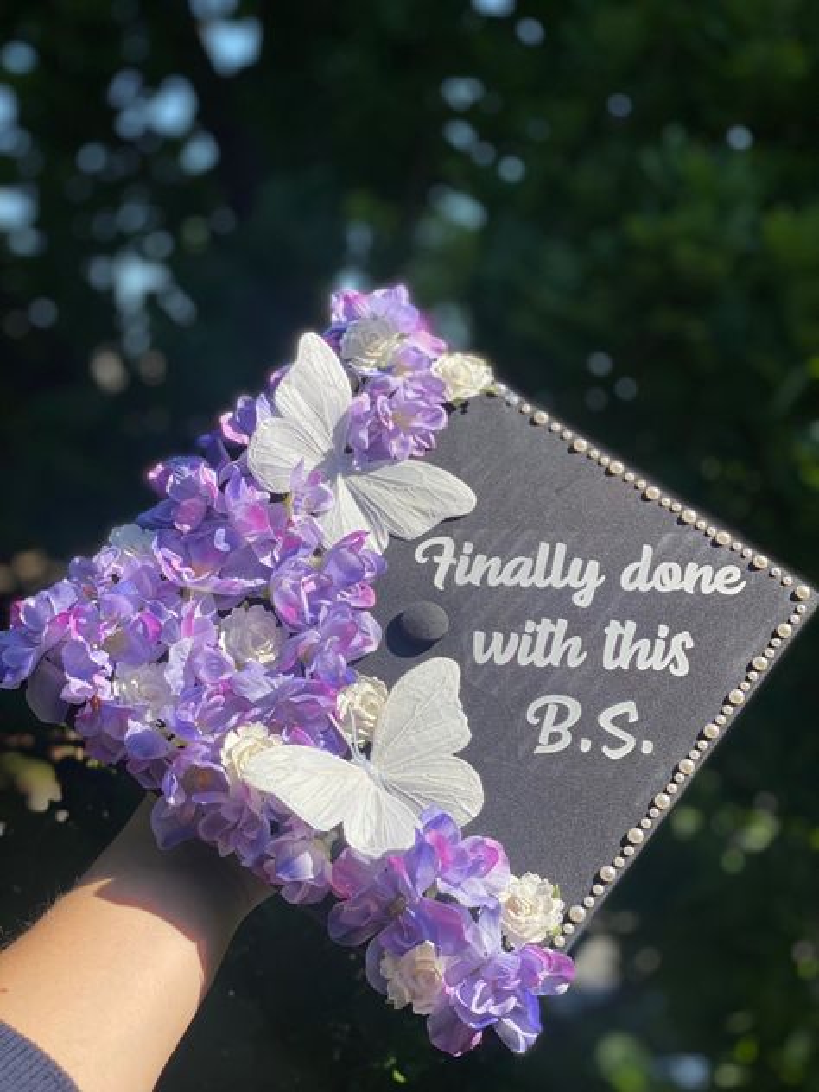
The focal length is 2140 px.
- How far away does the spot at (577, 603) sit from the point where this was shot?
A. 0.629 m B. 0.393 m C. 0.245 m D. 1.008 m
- D
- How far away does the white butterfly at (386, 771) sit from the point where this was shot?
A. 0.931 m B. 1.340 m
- A
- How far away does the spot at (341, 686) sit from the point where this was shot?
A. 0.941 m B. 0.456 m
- A
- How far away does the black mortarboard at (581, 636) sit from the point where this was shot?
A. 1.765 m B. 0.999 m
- B
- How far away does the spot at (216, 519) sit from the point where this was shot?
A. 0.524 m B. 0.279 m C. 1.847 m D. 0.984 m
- D
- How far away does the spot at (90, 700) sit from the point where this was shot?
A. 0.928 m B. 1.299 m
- A
